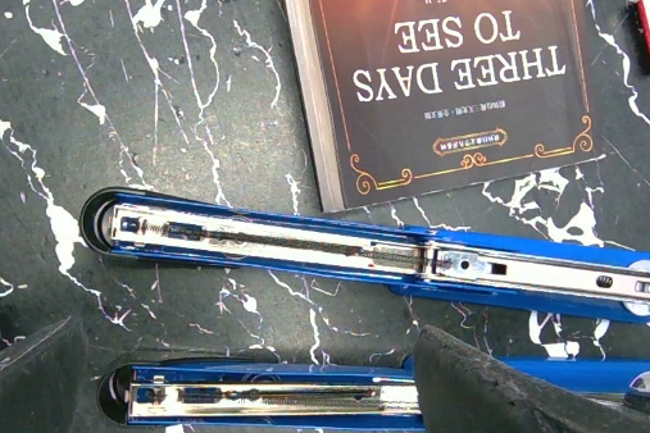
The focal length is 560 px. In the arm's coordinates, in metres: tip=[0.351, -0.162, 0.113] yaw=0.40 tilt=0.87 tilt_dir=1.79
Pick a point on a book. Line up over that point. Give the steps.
Book: pixel (439, 48)
Spot straight below the gripper: (203, 302)
Gap right in the picture ≈ 0.103 m
Gap up in the picture ≈ 0.113 m
Picture right, in the arm's axes = (cos(yaw), sin(yaw)) = (cos(0.40), sin(0.40)) = (0.921, 0.389)
Picture up, in the arm's axes = (-sin(yaw), cos(yaw)) = (-0.389, 0.921)
Move = gap right × picture right + gap up × picture up = 0.103 × (0.921, 0.389) + 0.113 × (-0.389, 0.921) = (0.051, 0.144) m
Goal = tip + move = (0.351, -0.162) + (0.051, 0.144) = (0.402, -0.018) m
Distance to move = √(0.051² + 0.144²) = 0.153 m
Lined up before moving (within 0.02 m)? 0.153 ≥ 0.02, so no
